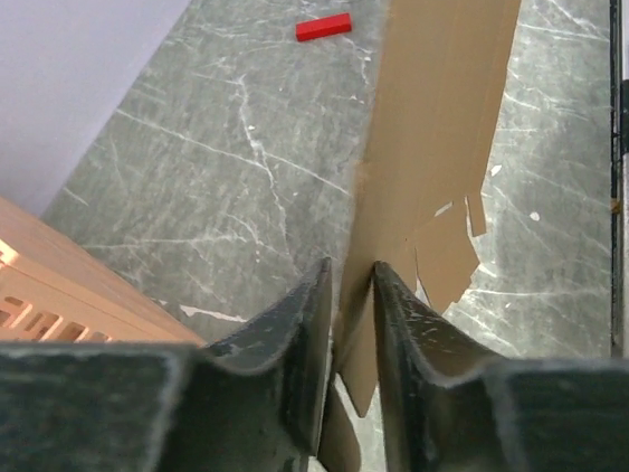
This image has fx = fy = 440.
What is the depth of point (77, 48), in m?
0.635
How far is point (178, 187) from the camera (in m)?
0.578
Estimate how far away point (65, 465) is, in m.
0.029
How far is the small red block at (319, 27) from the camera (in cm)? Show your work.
Real size ≈ 8.6 cm
Edges: (296, 33), (351, 21)
Size in pixels = √((351 - 296)² + (33 - 21)²) = 56 px
Distance from the camera = focal length · real size / size in pixels = 440 · 8.6 / 56 = 67.6 cm
